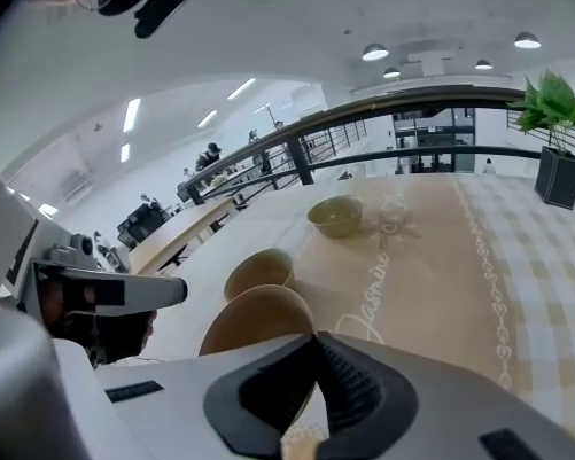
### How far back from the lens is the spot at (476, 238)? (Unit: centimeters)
18.2 centimeters

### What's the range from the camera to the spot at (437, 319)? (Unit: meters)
0.132 meters

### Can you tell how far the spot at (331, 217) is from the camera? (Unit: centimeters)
38.4 centimeters

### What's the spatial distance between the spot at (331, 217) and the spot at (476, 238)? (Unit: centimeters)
28.9 centimeters

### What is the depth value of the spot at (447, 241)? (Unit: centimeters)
20.9 centimeters

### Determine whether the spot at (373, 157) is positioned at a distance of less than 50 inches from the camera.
Yes

